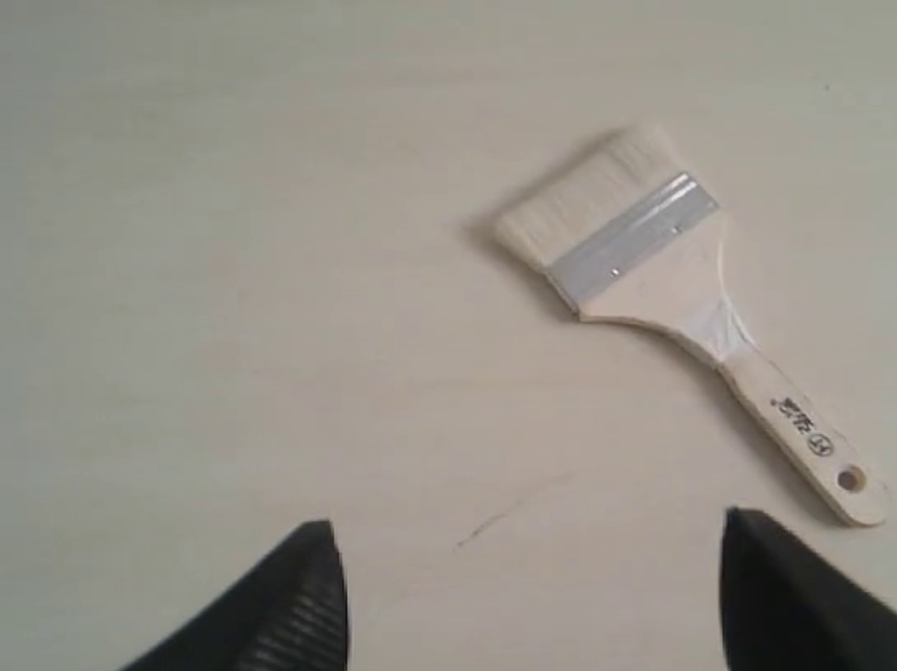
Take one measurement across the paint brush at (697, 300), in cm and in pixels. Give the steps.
True size ≈ 21.5 cm
Endpoints: (562, 171), (868, 464)
Size in pixels = √((868 − 562)² + (464 − 171)²) = 424 px
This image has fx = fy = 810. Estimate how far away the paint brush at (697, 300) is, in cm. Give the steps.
Distance = focal length × true size ÷ size in pixels = 810 × 21.5 ÷ 424 = 41.1 cm
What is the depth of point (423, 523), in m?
0.39
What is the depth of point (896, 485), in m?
0.39
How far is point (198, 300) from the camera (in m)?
0.43
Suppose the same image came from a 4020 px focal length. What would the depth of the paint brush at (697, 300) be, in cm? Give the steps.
Distance = focal length × true size ÷ size in pixels = 4020 × 21.5 ÷ 424 = 203.8 cm
